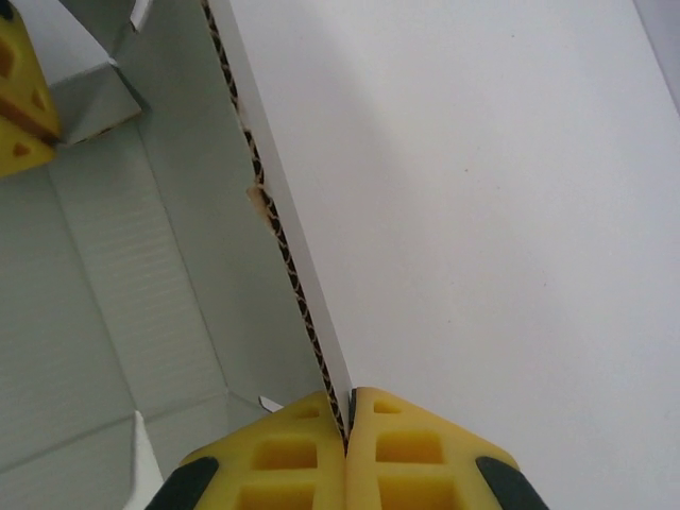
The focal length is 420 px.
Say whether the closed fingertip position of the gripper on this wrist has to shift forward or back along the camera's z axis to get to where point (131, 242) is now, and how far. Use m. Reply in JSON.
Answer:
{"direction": "forward", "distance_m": 0.084}

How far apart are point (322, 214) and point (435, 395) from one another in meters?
0.123

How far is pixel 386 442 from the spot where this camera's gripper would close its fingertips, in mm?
24

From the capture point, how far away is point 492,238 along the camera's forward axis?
264mm

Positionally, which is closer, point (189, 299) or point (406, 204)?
point (189, 299)

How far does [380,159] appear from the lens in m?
0.237

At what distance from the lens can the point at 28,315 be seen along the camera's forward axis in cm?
16.5

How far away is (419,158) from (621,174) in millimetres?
187

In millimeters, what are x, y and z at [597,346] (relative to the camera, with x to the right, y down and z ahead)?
(183, 67, 295)

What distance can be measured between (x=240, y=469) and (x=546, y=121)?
0.308 m

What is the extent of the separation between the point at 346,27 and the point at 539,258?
0.191m

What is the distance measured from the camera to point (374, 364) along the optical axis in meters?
0.226

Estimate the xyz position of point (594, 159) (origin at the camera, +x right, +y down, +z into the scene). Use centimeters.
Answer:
(19.0, -7.1, 31.0)

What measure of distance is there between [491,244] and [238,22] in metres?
0.193

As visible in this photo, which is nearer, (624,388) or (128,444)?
(128,444)

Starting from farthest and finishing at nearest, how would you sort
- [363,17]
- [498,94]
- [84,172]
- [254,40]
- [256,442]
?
1. [498,94]
2. [363,17]
3. [254,40]
4. [84,172]
5. [256,442]

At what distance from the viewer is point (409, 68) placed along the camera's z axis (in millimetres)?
249

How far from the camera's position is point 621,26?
1.103 ft

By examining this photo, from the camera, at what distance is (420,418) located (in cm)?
7.6

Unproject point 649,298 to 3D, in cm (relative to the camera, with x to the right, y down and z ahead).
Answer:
(24.1, 3.4, 32.2)

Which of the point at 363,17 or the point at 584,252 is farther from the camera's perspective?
the point at 584,252

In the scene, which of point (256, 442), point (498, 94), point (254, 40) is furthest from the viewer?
point (498, 94)

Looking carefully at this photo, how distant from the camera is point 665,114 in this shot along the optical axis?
0.351m

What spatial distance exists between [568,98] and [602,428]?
24.0cm

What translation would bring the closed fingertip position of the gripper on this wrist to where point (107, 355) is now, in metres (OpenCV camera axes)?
(-0.102, 0.008, 0.084)

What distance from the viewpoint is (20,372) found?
0.540ft

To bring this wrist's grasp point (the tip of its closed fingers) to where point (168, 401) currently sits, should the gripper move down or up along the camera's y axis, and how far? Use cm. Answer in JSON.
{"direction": "down", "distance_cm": 3.0}
